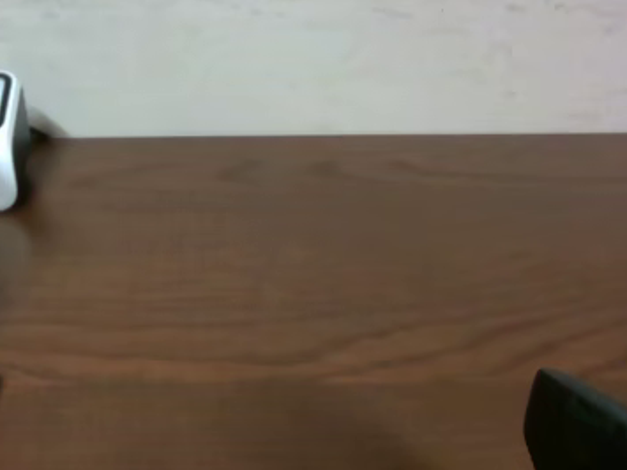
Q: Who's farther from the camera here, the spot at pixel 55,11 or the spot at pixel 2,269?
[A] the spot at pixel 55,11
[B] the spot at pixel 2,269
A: A
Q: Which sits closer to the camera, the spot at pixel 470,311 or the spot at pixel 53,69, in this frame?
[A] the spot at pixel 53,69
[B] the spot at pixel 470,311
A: B
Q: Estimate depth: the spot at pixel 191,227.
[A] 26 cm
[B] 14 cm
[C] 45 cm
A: C
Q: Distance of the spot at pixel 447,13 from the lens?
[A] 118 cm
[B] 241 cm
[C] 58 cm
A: C
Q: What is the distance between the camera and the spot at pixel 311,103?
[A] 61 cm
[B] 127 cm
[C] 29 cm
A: A
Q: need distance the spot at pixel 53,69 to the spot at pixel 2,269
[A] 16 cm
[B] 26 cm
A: B
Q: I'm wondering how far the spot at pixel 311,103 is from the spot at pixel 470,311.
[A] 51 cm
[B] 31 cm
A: B
